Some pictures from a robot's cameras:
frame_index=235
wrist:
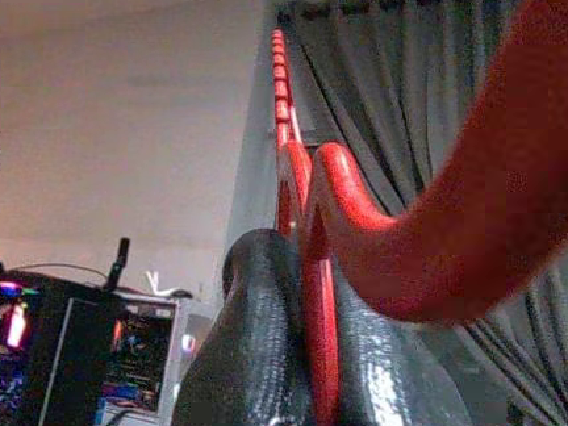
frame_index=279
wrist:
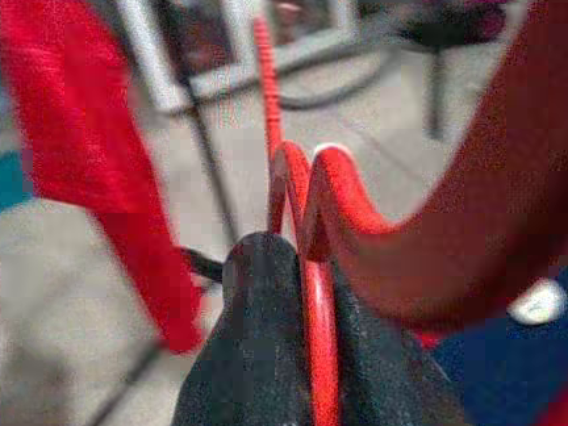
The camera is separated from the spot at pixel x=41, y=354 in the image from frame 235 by ninety-nine centimetres.
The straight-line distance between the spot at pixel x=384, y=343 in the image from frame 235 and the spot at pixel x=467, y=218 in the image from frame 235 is two centimetres.
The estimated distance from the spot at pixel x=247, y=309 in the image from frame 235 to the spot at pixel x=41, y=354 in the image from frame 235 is one hundred six centimetres.
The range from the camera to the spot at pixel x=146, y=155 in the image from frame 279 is seventy-two centimetres.
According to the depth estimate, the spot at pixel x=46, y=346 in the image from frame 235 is one hundred centimetres from the camera.
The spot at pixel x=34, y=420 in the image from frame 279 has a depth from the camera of eighty-nine centimetres.
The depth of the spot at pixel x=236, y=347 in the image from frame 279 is six centimetres.
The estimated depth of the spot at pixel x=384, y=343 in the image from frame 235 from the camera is seven centimetres.
